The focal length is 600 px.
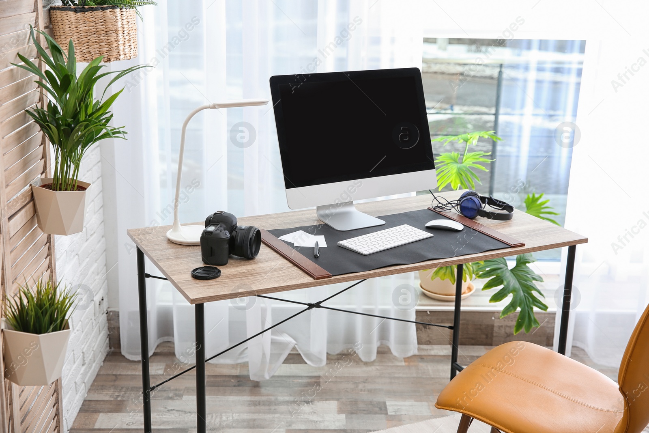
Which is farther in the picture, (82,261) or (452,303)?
(452,303)

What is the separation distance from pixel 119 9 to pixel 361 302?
1558 mm

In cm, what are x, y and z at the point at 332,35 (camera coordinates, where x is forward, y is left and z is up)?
(243, -3, 74)

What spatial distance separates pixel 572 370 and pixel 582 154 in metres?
1.30

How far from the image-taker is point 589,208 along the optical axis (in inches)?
105

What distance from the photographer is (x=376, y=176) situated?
1.94 m

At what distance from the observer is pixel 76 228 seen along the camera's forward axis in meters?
1.72

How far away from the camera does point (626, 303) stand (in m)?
2.82

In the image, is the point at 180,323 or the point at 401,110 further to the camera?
the point at 180,323

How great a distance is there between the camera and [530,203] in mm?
2486

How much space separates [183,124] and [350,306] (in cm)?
138

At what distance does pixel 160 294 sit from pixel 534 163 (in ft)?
6.23

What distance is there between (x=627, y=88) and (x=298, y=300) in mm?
1716

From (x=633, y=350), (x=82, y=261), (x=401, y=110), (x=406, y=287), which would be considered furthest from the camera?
(x=406, y=287)

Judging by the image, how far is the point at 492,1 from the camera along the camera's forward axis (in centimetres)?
256

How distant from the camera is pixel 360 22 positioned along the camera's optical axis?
2.42m

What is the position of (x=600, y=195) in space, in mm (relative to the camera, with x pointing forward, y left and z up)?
(2668, -1230, 94)

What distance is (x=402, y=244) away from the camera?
1.77m

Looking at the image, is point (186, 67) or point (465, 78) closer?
point (186, 67)

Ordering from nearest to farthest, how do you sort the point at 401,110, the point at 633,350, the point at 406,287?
the point at 633,350 < the point at 401,110 < the point at 406,287

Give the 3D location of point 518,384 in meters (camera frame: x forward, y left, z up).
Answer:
(1.56, -0.50, -0.44)

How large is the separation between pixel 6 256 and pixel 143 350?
0.64 m

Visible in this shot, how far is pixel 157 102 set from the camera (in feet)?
8.05
